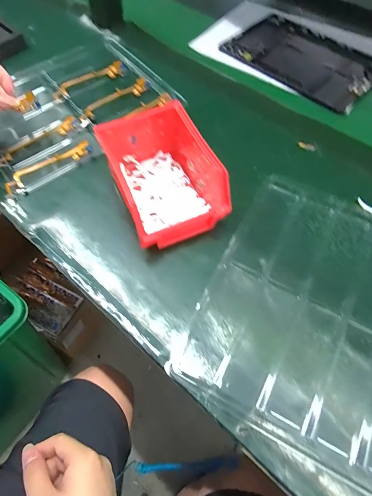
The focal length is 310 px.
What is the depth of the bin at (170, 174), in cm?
35.8
